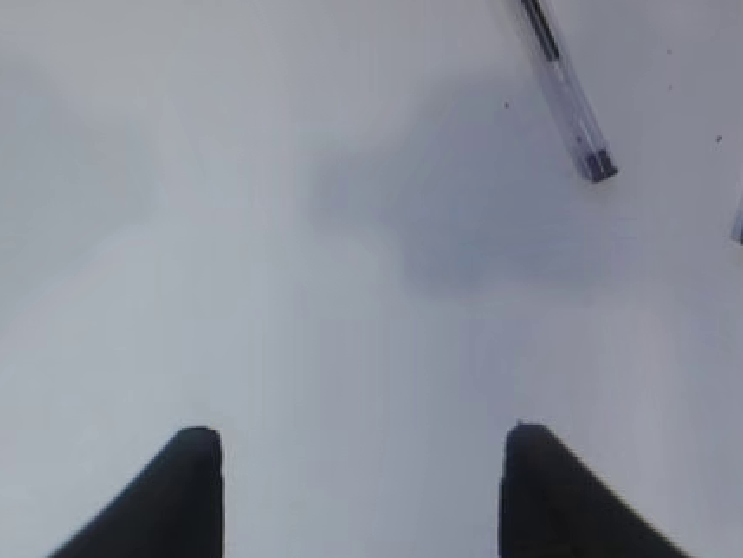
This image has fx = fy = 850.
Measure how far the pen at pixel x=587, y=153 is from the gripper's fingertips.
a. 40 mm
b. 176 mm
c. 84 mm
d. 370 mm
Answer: b. 176 mm
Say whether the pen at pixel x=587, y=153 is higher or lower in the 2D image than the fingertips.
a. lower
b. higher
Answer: b. higher
